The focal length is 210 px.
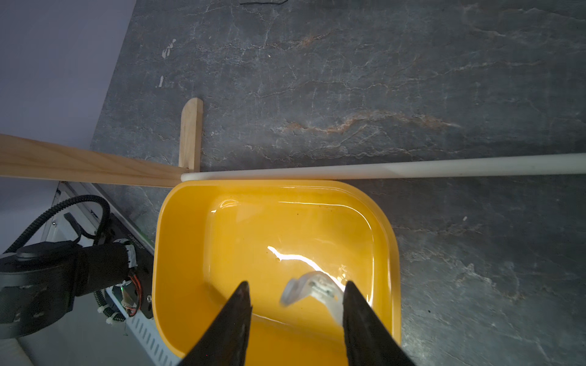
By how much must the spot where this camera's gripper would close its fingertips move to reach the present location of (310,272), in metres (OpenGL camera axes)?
(0.016, -0.043, -0.122)

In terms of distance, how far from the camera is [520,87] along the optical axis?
168 mm

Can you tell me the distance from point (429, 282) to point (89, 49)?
0.679 meters

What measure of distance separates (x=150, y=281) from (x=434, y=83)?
0.434m

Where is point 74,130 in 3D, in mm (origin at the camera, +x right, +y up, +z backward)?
(-488, 97, -453)

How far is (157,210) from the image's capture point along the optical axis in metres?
0.334

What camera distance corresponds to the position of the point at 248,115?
276mm

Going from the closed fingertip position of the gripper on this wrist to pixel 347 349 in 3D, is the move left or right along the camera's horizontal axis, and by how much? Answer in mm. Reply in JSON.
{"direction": "right", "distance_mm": 21}

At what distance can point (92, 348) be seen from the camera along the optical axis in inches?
14.55

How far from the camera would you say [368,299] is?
195mm

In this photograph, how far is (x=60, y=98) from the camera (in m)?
0.415

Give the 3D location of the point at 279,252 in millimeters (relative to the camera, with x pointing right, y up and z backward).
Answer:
(-17, -80, -237)

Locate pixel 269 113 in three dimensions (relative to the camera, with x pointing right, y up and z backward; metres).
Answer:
(-0.032, 0.077, -0.263)

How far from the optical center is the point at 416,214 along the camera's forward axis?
19.0cm

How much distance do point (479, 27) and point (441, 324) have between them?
0.246 m

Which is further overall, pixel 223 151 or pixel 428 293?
pixel 223 151

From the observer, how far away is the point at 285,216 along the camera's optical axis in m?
0.238

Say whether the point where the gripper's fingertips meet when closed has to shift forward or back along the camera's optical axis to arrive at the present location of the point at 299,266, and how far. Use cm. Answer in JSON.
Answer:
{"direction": "forward", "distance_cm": 13.1}

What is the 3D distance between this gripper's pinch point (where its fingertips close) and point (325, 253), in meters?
0.127

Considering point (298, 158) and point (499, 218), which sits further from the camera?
point (298, 158)

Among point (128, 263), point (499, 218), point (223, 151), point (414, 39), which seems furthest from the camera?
point (128, 263)

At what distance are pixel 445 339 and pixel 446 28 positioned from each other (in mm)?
260

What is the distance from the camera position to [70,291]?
247 mm

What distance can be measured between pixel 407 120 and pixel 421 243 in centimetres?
10.9

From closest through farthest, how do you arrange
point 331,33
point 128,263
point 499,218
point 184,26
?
point 499,218
point 331,33
point 128,263
point 184,26

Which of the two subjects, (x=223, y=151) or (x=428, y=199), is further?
(x=223, y=151)
